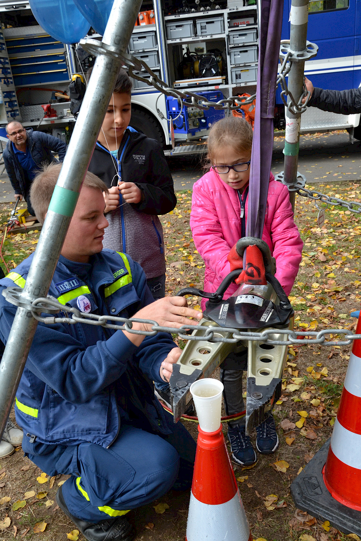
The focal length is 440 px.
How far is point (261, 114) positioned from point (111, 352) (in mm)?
1094

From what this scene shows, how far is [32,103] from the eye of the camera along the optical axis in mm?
9945

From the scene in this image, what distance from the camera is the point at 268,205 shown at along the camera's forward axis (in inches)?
94.2

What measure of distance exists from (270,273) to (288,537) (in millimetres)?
1346

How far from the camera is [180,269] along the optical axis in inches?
213

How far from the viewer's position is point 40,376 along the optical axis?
1.82 meters

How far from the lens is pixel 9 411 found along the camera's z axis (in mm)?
1312

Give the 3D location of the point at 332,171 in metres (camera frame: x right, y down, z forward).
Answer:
(2.92, -1.90, 8.45)

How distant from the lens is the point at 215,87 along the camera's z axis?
8516 millimetres

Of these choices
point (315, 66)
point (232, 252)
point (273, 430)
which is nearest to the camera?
point (232, 252)

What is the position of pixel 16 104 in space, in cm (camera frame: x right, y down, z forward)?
(-353, -359, 951)

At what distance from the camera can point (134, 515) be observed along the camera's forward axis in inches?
89.0

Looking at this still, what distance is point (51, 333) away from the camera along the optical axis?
1.81 meters

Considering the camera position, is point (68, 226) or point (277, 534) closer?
point (68, 226)

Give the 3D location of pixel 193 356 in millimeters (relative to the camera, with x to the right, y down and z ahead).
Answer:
(42, 273, 1397)

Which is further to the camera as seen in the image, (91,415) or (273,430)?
(273,430)

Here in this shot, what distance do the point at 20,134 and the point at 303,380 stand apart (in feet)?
18.2

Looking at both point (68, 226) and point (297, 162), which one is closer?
point (68, 226)

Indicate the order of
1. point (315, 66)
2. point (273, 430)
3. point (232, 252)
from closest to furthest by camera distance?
point (232, 252)
point (273, 430)
point (315, 66)

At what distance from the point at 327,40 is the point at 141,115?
12.0 feet

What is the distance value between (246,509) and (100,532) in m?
0.74

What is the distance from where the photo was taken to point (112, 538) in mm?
2049

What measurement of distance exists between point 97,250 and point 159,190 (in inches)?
36.7
